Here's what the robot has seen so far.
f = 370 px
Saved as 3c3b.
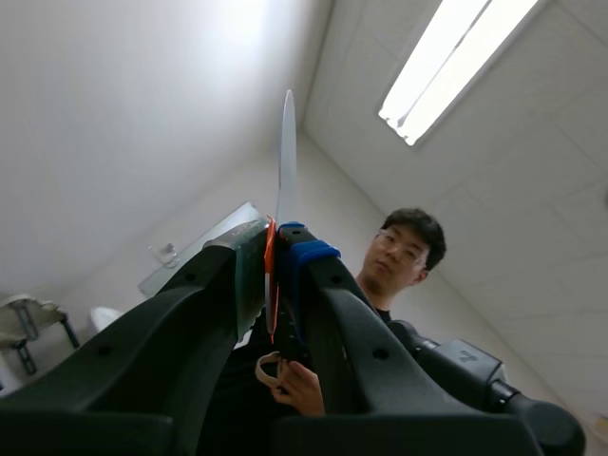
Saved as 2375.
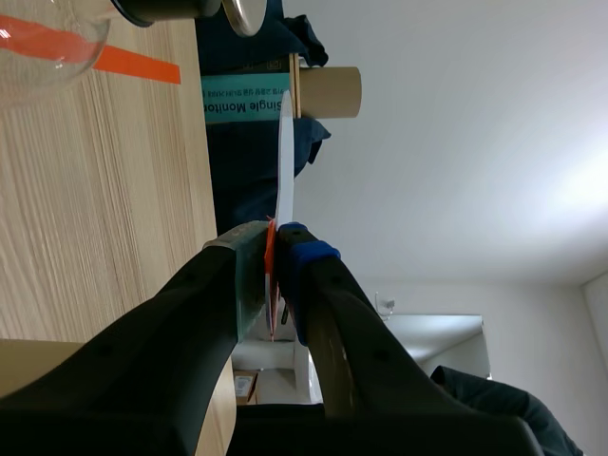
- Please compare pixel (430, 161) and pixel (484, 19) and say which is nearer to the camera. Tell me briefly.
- That's pixel (484, 19).
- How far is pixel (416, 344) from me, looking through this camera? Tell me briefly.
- Around 9.8 feet.
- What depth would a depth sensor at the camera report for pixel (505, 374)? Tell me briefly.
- 7.6 feet from the camera.
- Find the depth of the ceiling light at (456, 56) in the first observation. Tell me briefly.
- Depth: 4.7 feet.
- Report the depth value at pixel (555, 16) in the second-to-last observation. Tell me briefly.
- Approximately 3.7 feet.
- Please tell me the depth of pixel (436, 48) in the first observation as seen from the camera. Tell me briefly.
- 4.8 feet or so.
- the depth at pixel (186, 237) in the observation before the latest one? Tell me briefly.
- It's roughly 8.0 feet from the lens.
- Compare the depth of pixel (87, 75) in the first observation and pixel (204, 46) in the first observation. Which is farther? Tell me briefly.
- My answer is pixel (204, 46) in the first observation.
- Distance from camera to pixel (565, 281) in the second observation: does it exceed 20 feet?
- no
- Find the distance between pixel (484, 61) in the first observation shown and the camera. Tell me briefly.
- Its depth is about 4.5 feet.
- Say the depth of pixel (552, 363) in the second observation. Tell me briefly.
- I'd say 7.5 feet.
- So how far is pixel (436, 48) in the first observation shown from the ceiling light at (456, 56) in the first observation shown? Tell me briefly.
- Around 0.3 feet, point to point.
